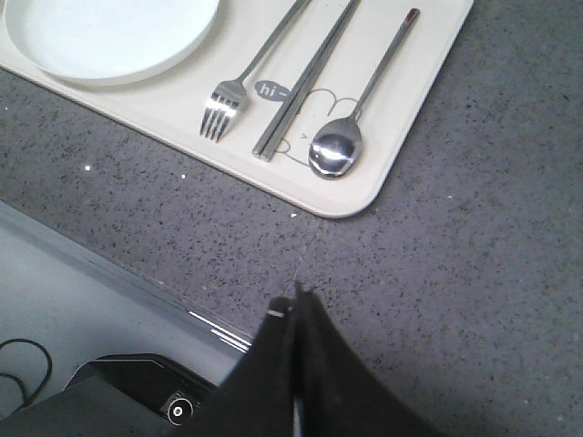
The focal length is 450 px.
If I drew a straight line from the spoon at (336, 150) to the spot at (450, 230), how long would it be in inches? A rough figure will do.

4in

Camera-wise, the spoon at (336, 150) or the spot at (311, 404), which is closer?
A. the spot at (311, 404)
B. the spoon at (336, 150)

A. the spot at (311, 404)

Measure the straight-line distance from the spot at (515, 66) to the spot at (311, 404).
A. 29in
B. 15in

B. 15in

